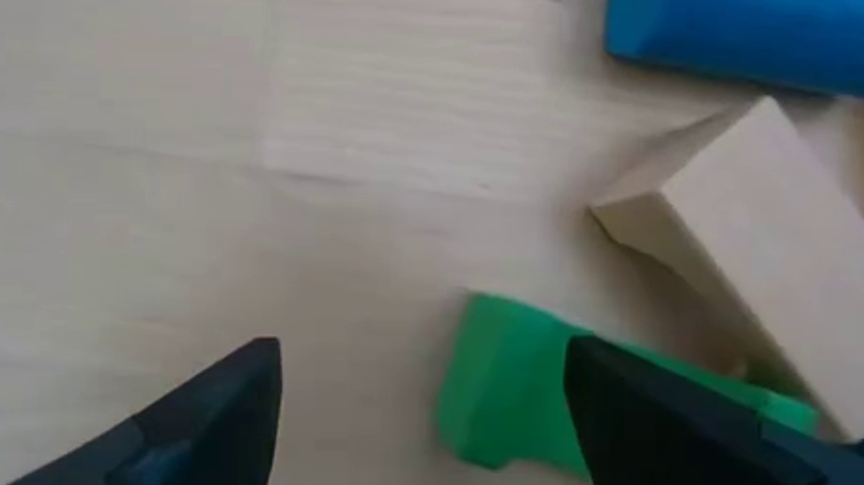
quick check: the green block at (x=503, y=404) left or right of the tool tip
Right
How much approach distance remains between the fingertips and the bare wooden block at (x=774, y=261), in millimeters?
About 9 mm
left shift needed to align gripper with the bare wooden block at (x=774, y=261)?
No
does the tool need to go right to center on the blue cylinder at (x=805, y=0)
Yes
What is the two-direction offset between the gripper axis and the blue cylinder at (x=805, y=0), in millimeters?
Right 70 mm, up 60 mm
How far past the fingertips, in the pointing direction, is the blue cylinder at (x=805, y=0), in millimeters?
About 29 mm
